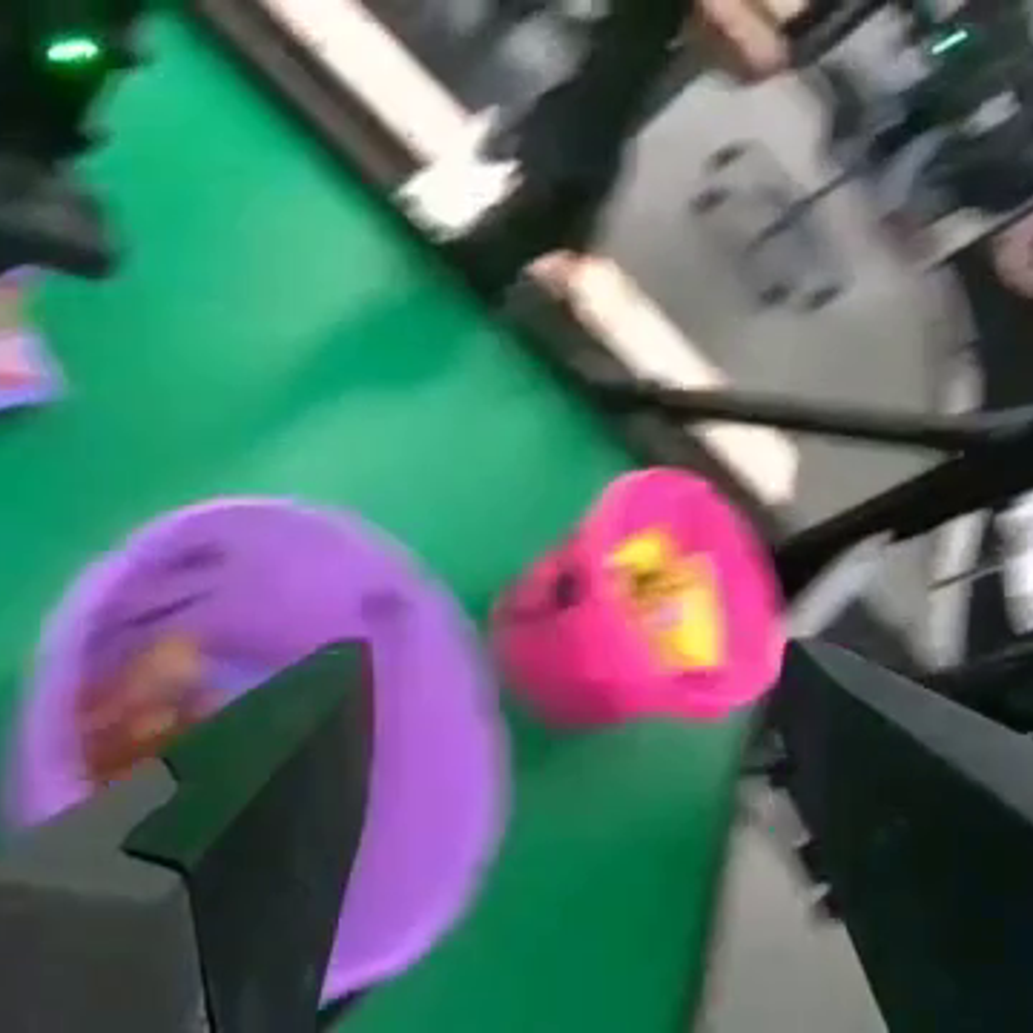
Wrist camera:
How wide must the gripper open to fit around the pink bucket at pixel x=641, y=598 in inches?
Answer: 7.0
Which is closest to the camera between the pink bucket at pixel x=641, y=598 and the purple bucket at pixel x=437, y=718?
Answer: purple bucket
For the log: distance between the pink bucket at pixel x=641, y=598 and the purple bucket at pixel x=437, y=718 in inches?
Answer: 6.9
